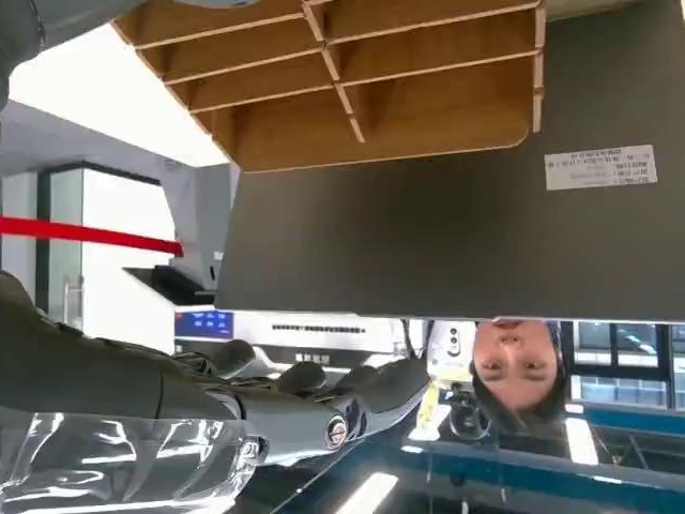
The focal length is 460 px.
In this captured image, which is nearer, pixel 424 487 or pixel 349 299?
pixel 349 299

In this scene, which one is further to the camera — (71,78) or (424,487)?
(424,487)

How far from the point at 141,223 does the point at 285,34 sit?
3738 millimetres

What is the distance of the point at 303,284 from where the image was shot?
0.374 meters

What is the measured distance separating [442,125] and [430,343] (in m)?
1.902

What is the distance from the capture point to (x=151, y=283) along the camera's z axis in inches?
58.66

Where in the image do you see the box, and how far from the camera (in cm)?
[331,85], 26.6 cm

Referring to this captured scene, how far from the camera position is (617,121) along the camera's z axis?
34.5 cm

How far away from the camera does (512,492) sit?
142.51 inches

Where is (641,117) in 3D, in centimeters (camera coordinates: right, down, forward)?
(20.8, -9.8, 34.0)

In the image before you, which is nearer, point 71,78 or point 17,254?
point 71,78

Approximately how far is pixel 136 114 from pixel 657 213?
55.3 cm

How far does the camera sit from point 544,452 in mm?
4153

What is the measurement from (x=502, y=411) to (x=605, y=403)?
4483 millimetres

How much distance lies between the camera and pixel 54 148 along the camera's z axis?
9.802 ft

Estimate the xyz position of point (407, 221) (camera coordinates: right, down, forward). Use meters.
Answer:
(0.049, -0.028, 0.367)

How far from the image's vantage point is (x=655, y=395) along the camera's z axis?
14.523 feet

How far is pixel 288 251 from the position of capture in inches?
15.39
